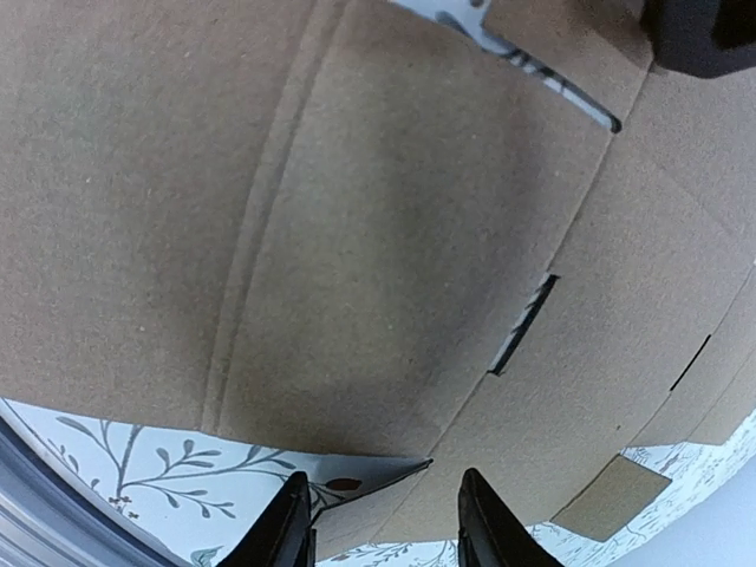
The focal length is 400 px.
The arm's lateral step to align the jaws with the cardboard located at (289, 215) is 1.7 cm left.
